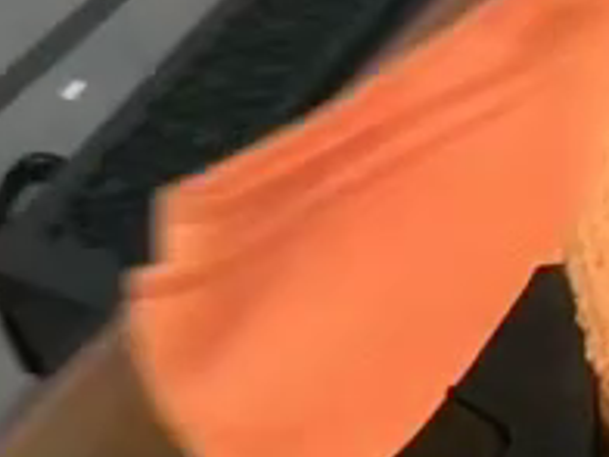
The camera is separated from the surface at x=240, y=101 by 80 cm.
The depth of the surface at x=343, y=259 is 22 cm.
In this photo, of the surface at x=271, y=318 and the surface at x=172, y=129, the more distant one is the surface at x=172, y=129.
In the real scene, the surface at x=343, y=259 and the surface at x=427, y=309 are separated by 2 cm, point to point.
